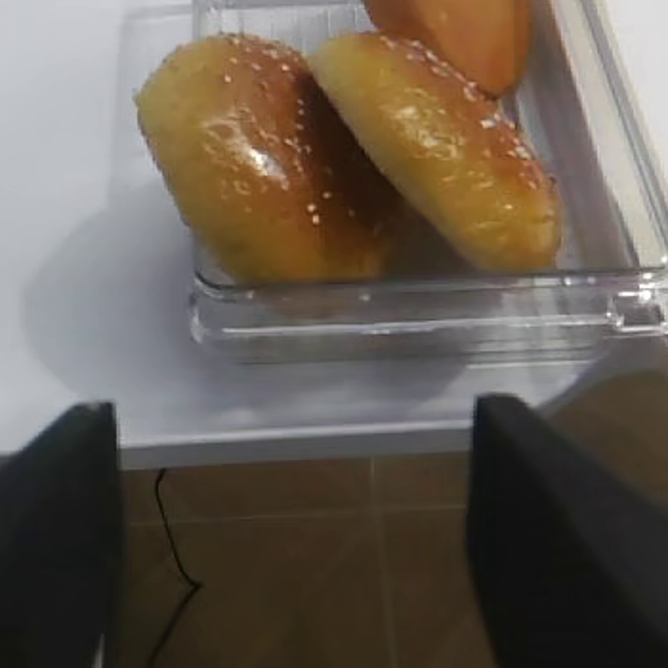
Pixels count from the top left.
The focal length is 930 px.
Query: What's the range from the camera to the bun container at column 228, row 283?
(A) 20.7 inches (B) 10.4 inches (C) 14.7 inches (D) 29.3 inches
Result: B
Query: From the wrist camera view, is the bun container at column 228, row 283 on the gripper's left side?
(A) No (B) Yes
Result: B
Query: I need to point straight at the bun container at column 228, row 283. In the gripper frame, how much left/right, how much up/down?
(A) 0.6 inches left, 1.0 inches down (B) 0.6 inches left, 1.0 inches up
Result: A
